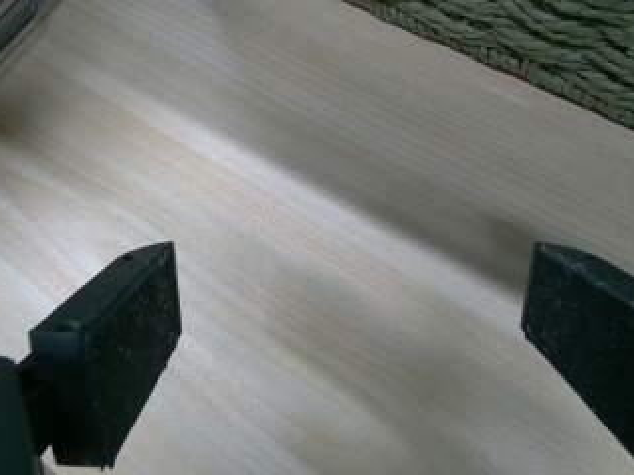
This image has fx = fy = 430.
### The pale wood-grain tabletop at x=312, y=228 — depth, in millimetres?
About 135mm

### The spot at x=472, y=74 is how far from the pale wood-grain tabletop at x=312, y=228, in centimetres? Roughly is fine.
About 7cm

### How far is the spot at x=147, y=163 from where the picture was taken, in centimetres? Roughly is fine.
About 15cm

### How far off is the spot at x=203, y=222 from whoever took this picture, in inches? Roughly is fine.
About 6in

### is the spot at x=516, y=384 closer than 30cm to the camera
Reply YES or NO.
YES

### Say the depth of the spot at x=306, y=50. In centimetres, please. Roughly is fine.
About 15cm

